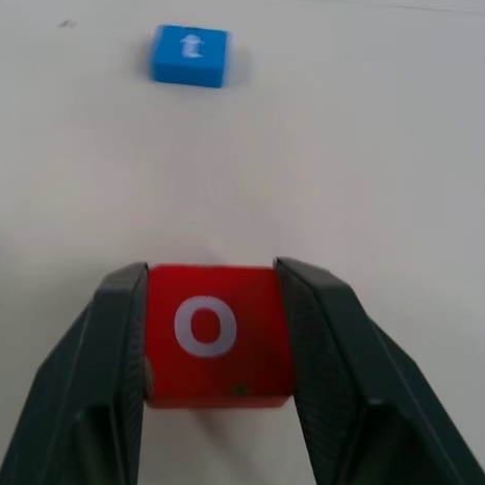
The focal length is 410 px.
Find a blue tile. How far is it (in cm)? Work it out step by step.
Pixel: (188, 55)
Edges: (152, 52), (226, 59)
Apparent span = sqrt((226 - 152)^2 + (59 - 52)^2) = 74 px
Actual span: about 3.2 cm
Distance = focal length * actual span / apparent span = 410 * 3.2 / 74 = 17.7 cm
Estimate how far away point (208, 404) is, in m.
0.089
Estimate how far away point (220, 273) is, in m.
0.101
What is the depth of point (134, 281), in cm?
8.5
